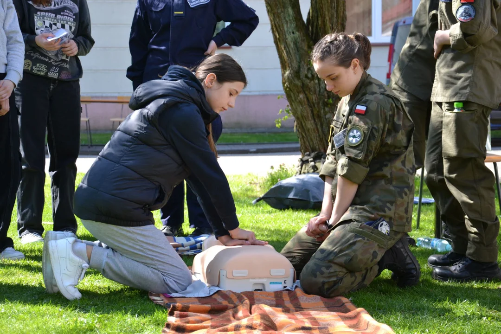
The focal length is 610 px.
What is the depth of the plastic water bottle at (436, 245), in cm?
445.7
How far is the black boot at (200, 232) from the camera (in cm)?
465.6
